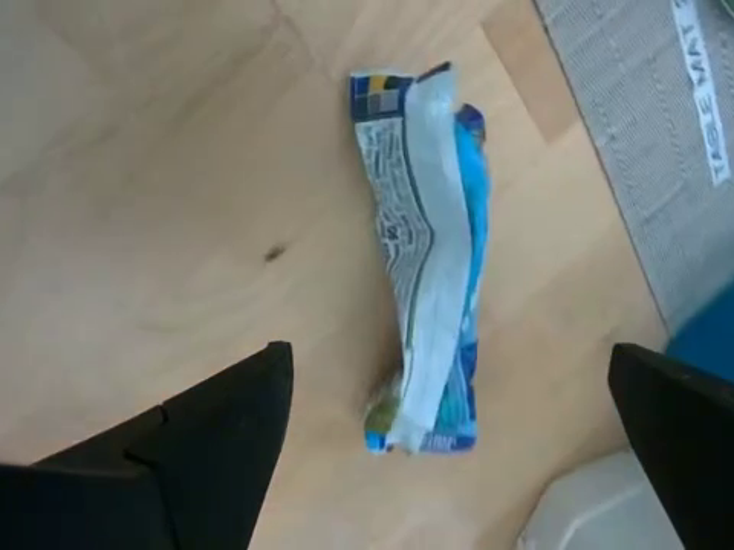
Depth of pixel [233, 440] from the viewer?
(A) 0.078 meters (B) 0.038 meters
A
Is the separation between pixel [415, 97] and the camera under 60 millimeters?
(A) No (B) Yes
A
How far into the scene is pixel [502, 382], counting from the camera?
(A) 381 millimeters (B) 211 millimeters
B
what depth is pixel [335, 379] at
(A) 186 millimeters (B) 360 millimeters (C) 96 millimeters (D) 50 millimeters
A
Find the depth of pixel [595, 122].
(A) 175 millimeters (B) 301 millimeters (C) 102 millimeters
A
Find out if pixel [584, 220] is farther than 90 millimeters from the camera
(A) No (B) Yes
B
